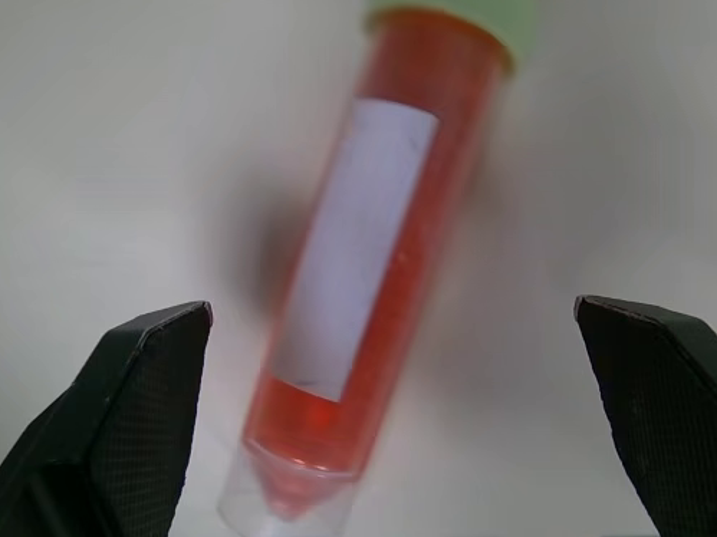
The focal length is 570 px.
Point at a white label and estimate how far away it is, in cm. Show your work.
Location: (382, 154)
Endpoints: (299, 388), (399, 105)
Apparent span = sqrt((399 - 299)**2 + (388 - 105)**2) = 300 px
True span ~ 5.6 cm
Depth = focal length * true span / apparent span = 570 * 5.6 / 300 = 10.6 cm
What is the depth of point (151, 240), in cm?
12.4
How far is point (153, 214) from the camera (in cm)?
12.4
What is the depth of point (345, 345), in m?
0.107
